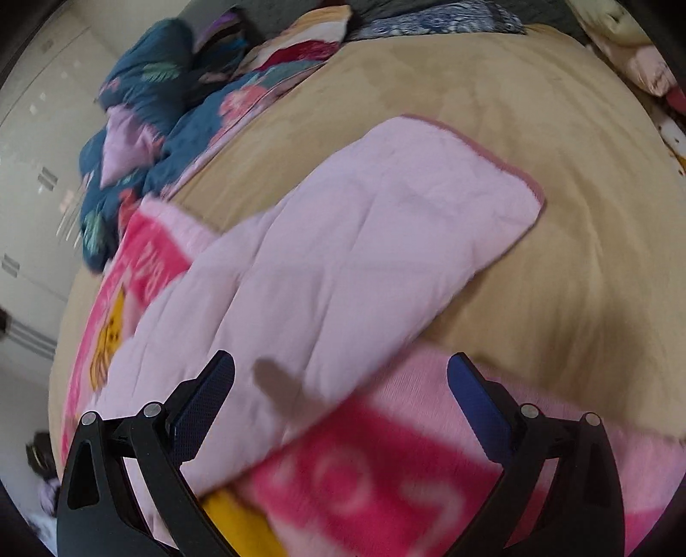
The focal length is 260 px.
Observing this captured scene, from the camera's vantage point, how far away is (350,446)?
110 millimetres

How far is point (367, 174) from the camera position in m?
0.164

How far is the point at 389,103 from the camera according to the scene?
9.80 inches

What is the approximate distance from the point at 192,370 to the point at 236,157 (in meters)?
0.330

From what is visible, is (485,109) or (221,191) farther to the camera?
(221,191)

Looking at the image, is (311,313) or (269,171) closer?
(311,313)

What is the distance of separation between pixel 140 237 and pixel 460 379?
0.532m

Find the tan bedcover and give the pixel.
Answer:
(557, 129)

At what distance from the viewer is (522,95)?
176 mm

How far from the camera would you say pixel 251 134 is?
36.9cm

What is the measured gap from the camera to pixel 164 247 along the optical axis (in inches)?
11.90

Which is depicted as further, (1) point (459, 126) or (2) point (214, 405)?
(1) point (459, 126)

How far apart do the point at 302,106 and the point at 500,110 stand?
28.7 cm

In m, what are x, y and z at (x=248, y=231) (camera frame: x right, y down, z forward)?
(-0.070, -0.038, 0.188)

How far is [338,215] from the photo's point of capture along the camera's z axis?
0.502ft

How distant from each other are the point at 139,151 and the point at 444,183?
29.01 inches

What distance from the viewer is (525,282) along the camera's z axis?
117 mm

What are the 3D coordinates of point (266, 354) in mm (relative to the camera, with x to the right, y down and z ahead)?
(-38, 37, 127)
